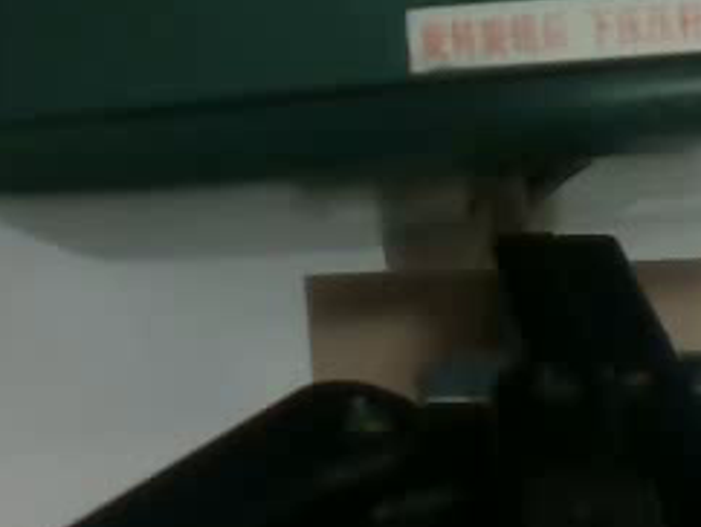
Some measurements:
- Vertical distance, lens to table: 32.3 centimeters
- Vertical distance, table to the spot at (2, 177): 15.3 centimeters
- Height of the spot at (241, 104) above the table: 15.8 centimeters
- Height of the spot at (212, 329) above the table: 0.0 centimeters
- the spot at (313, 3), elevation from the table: 15.9 centimeters
